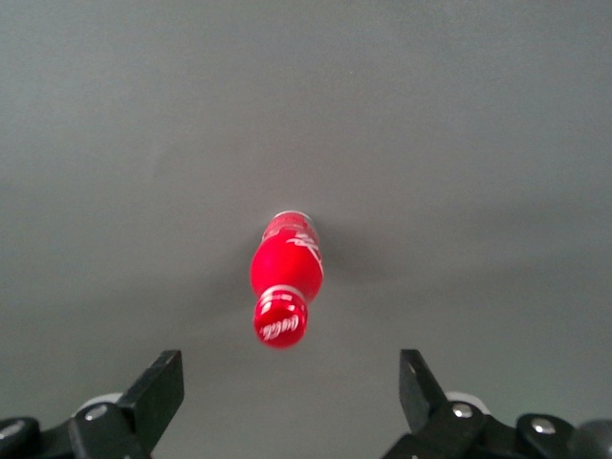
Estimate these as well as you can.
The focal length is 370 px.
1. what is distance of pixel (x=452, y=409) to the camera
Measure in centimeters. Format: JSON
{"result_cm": 9.4}
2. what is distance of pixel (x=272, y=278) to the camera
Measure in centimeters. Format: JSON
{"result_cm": 23.0}
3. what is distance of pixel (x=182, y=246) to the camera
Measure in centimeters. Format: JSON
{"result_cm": 37.4}
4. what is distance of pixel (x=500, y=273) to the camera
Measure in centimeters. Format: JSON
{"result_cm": 39.6}
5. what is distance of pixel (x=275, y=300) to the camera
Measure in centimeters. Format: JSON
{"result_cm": 20.8}
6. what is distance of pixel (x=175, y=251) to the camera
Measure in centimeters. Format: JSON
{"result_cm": 37.5}
